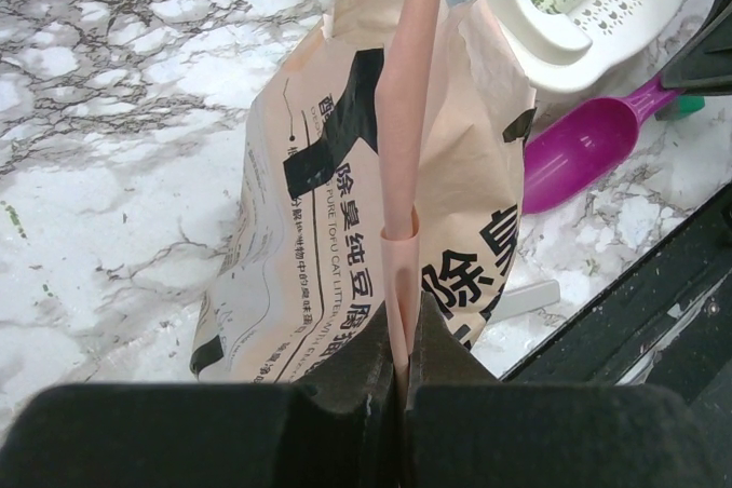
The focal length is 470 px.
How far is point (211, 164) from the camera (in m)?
0.330
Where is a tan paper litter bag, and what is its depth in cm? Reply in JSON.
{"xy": [294, 293], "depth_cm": 18.9}
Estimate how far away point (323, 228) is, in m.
0.177
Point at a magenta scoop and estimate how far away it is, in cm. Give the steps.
Pixel: (583, 145)
Endpoints: (572, 110), (613, 167)
Apparent size = √((613 − 572)² + (167 − 110)²) = 70 px
True size ≈ 5.7 cm
Depth = focal length × true size / apparent size = 470 × 5.7 / 70 = 38.3 cm
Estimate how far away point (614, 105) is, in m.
0.359
